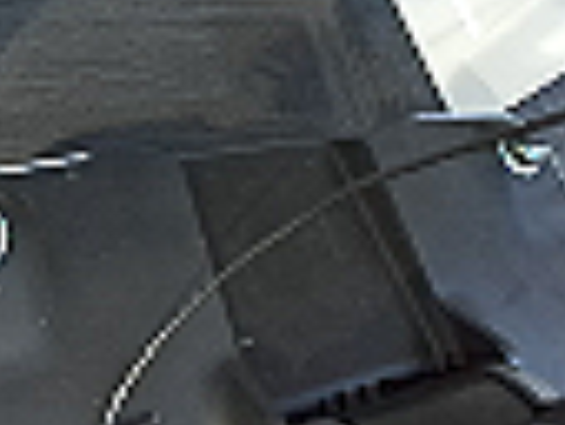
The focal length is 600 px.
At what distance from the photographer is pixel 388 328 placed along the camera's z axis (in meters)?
0.544

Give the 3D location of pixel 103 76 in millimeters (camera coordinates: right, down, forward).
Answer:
(-247, -187, 798)

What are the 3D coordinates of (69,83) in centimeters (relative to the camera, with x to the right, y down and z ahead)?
(-28.6, -17.4, 77.5)

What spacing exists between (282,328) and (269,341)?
18 mm

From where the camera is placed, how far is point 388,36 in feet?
3.440

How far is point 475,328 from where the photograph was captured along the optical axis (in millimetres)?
544

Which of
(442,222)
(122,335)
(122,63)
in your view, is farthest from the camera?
(122,63)

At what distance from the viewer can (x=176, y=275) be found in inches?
18.21

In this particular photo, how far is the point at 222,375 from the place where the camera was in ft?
1.445

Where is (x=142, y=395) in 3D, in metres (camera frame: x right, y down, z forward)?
(-0.098, 0.127, 0.414)

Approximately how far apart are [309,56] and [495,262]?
502mm

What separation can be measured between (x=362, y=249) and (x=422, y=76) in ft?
1.841

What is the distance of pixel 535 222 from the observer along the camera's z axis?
0.635 meters

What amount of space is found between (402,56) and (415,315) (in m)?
0.615

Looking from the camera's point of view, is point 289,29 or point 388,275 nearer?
point 388,275

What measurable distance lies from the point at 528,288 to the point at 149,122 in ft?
1.663

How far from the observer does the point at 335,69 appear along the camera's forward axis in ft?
3.196

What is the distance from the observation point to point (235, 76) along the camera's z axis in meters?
0.889

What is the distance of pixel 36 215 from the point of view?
1.443 ft

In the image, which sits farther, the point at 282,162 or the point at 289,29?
the point at 289,29

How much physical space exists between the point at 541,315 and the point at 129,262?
386 mm

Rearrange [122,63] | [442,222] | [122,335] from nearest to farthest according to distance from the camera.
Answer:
[122,335], [442,222], [122,63]

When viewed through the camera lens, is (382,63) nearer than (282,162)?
No
